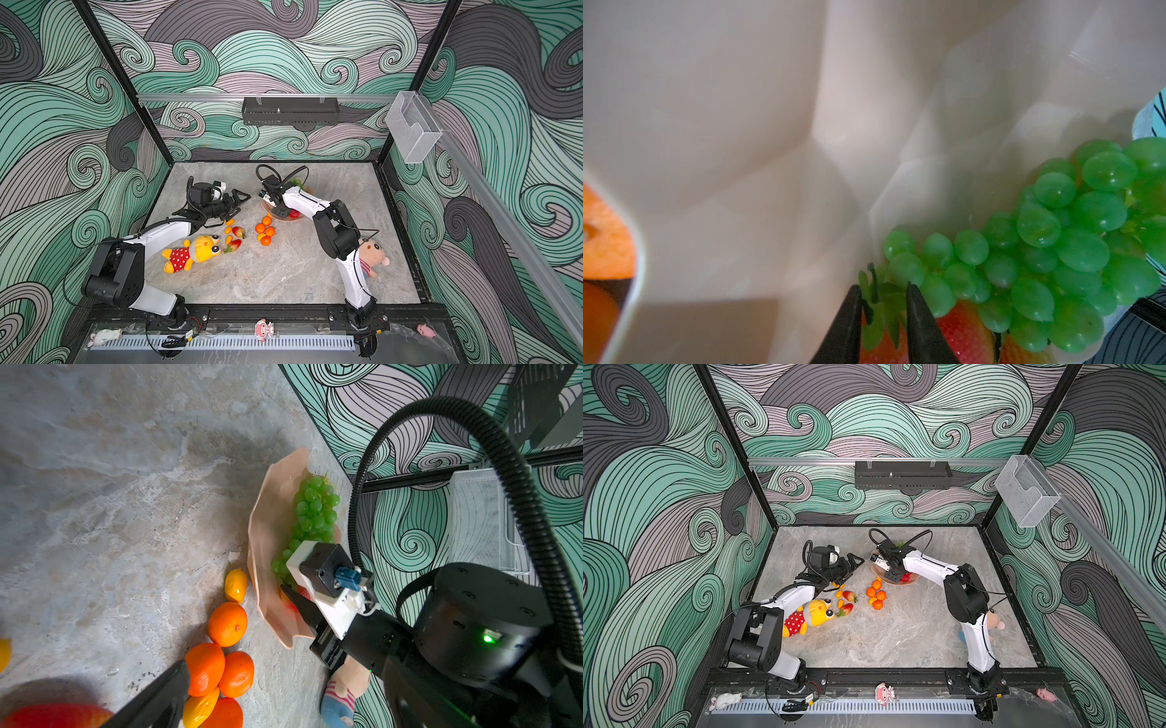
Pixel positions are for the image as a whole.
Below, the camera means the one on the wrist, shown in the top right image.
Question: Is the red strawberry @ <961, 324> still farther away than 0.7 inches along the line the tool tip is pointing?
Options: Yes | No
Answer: No

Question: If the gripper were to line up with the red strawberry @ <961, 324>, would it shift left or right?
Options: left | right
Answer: right

